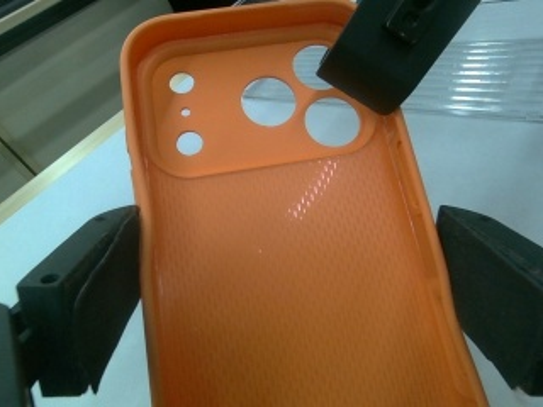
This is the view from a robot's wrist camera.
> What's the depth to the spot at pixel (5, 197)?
125.0 cm or so.
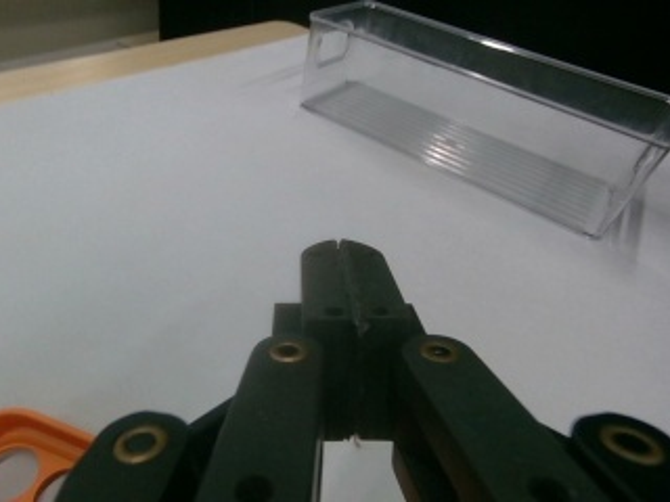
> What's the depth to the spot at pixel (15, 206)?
22.6 cm or so.
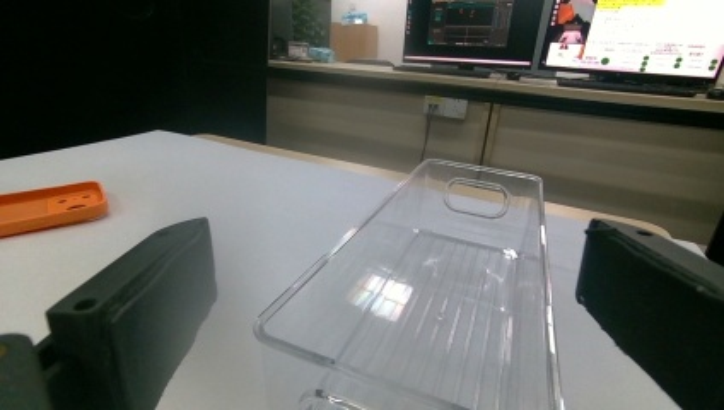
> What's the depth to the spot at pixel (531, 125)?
139.3 cm or so.
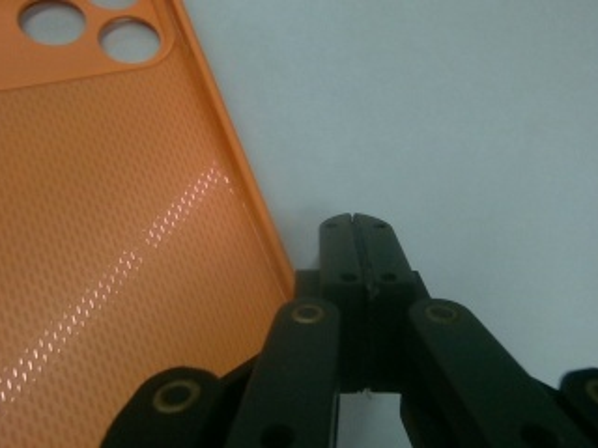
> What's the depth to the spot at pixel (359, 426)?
10.2 cm or so.
